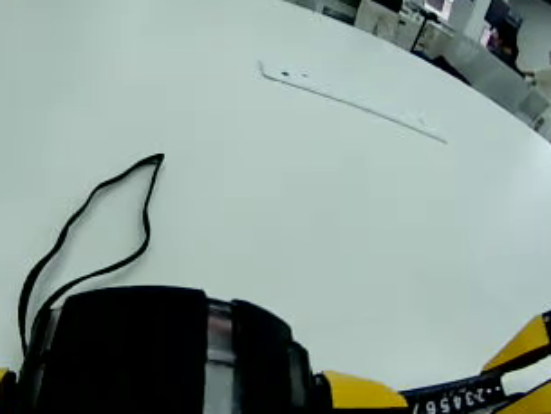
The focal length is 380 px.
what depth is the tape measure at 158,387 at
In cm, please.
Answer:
7.4 cm.
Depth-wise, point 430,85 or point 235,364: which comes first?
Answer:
Point 235,364.
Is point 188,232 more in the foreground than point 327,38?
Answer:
Yes.
